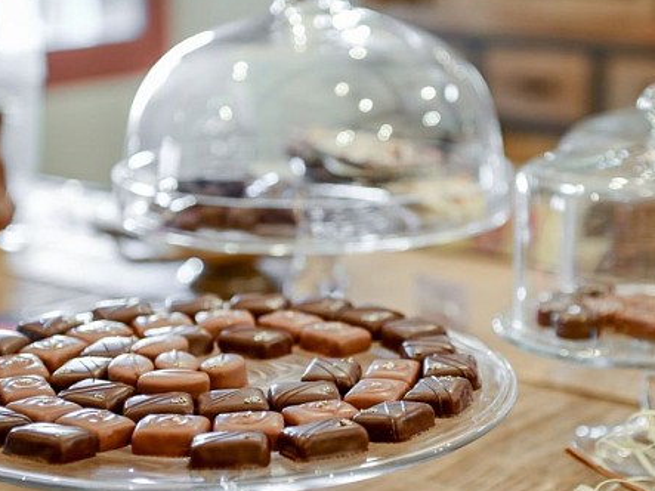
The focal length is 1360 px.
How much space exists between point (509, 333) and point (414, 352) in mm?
201

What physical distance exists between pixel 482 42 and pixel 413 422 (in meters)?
3.10

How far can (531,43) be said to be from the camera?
12.4 feet

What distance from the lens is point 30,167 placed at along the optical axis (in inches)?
86.7

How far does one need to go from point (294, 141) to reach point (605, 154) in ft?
1.70

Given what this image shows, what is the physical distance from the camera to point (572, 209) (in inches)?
52.5

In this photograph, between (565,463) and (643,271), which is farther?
(643,271)

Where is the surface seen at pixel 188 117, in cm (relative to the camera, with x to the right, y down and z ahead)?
(-18, -16, 174)

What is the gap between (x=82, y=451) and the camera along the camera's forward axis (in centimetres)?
84

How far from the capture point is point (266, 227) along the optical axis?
149cm

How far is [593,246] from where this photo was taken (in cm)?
137

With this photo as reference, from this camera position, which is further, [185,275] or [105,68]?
[105,68]

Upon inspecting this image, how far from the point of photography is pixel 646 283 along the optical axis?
1378mm

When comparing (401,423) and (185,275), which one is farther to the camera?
(185,275)

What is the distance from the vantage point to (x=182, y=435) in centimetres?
85

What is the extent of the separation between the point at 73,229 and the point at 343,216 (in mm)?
662

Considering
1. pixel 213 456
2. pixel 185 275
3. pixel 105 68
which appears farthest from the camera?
pixel 105 68

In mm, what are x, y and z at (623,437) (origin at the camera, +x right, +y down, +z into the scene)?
(260, 168, 1179)

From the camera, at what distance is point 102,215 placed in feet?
6.94

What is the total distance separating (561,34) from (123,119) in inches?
48.0

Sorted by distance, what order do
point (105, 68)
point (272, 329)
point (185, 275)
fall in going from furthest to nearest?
point (105, 68)
point (185, 275)
point (272, 329)

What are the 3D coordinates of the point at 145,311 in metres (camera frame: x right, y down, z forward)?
(-0.15, 0.05, 1.10)

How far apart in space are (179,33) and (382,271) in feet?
7.19
